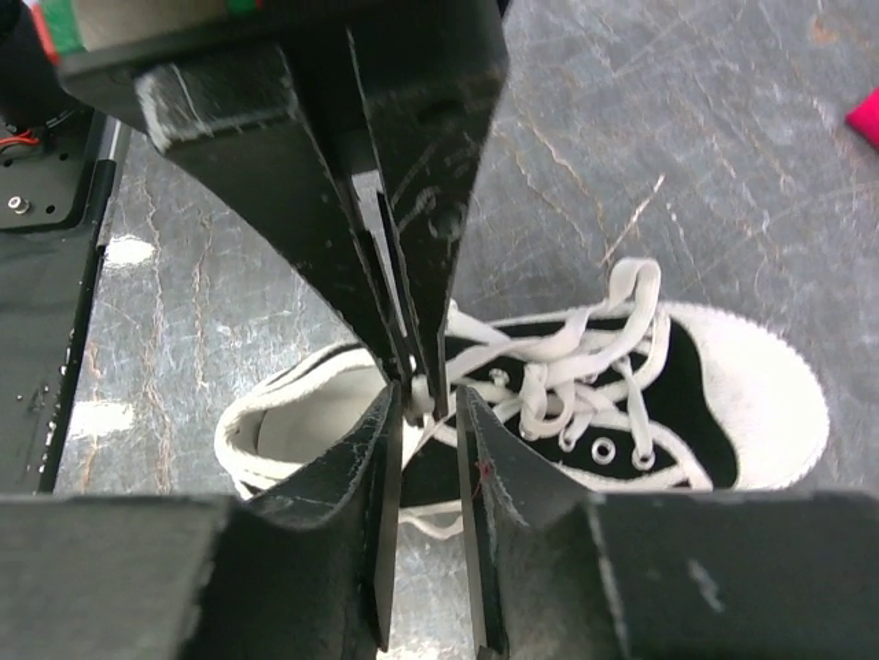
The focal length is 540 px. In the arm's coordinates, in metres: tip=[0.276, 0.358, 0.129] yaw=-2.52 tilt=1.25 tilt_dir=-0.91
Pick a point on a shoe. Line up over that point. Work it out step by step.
Shoe: pixel (642, 392)
Where the gripper would land: (435, 419)
Error right in the image ≈ 0.078 m
Error up in the image ≈ 0.021 m
Image right, in the arm's axes = (cos(yaw), sin(yaw)) = (cos(-2.52), sin(-2.52)) = (-0.813, -0.582)
Image up, in the arm's axes = (-sin(yaw), cos(yaw)) = (0.582, -0.813)
Move = error right × image right + error up × image up = 0.078 × (-0.813, -0.582) + 0.021 × (0.582, -0.813) = (-0.051, -0.062) m
New position = tip + move = (0.276, 0.358) + (-0.051, -0.062) = (0.225, 0.296) m
Distance to move = √((-0.051)² + (-0.062)²) = 0.080 m
Already lined up (within 0.02 m)? 0.080 ≥ 0.02, so no
